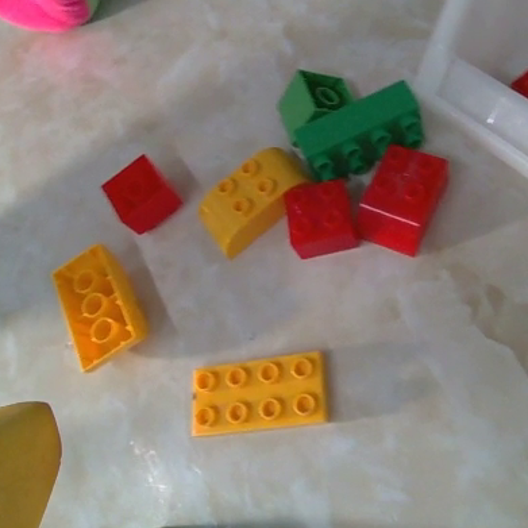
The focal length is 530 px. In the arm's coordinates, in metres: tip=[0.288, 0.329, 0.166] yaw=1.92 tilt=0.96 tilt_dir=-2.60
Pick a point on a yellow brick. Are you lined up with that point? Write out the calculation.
Yellow brick: pixel (243, 205)
Going straight down, the gripper lands at: (414, 472)
Error right in the image ≈ -0.075 m
Error up in the image ≈ 0.127 m
Image right, in the arm's axes = (cos(yaw), sin(yaw)) = (cos(1.92), sin(1.92)) = (-0.342, 0.940)
Image up, in the arm's axes = (-sin(yaw), cos(yaw)) = (-0.940, -0.342)
Move = error right × image right + error up × image up = -0.075 × (-0.342, 0.940) + 0.127 × (-0.940, -0.342) = (-0.094, -0.114) m
Target = tip + move = (0.288, 0.329) + (-0.094, -0.114) = (0.194, 0.215) m
Distance to move = √((-0.094)² + (-0.114)²) = 0.148 m
Lined up (within 0.02 m)? 0.148 ≥ 0.02, so no
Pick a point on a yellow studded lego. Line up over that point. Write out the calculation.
Yellow studded lego: pixel (277, 392)
Going straight down, the gripper lands at: (414, 472)
Error right in the image ≈ -0.058 m
Error up in the image ≈ 0.034 m
Image right, in the arm's axes = (cos(yaw), sin(yaw)) = (cos(1.92), sin(1.92)) = (-0.342, 0.940)
Image up, in the arm's axes = (-sin(yaw), cos(yaw)) = (-0.940, -0.342)
Move = error right × image right + error up × image up = -0.058 × (-0.342, 0.940) + 0.034 × (-0.940, -0.342) = (-0.012, -0.066) m
Target = tip + move = (0.288, 0.329) + (-0.012, -0.066) = (0.276, 0.263) m
Distance to move = √((-0.012)² + (-0.066)²) = 0.067 m
Already lined up (within 0.02 m)? 0.067 ≥ 0.02, so no
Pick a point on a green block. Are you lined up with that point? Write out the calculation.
Green block: pixel (342, 145)
Going straight down, the gripper lands at: (414, 472)
Error right in the image ≈ -0.019 m
Error up in the image ≈ 0.149 m
Image right, in the arm's axes = (cos(yaw), sin(yaw)) = (cos(1.92), sin(1.92)) = (-0.342, 0.940)
Image up, in the arm's axes = (-sin(yaw), cos(yaw)) = (-0.940, -0.342)
Move = error right × image right + error up × image up = -0.019 × (-0.342, 0.940) + 0.149 × (-0.940, -0.342) = (-0.134, -0.069) m
Target = tip + move = (0.288, 0.329) + (-0.134, -0.069) = (0.154, 0.260) m
Distance to move = √((-0.134)² + (-0.069)²) = 0.151 m
Lined up (within 0.02 m)? 0.151 ≥ 0.02, so no
